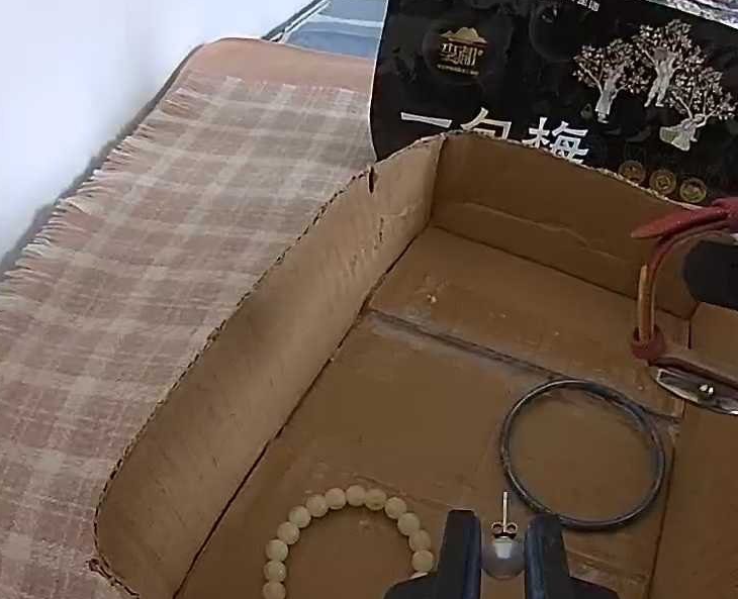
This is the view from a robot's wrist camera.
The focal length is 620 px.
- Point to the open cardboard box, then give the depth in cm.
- x=213, y=394, 20 centimeters
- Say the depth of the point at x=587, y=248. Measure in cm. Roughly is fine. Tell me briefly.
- Approximately 31 centimeters.
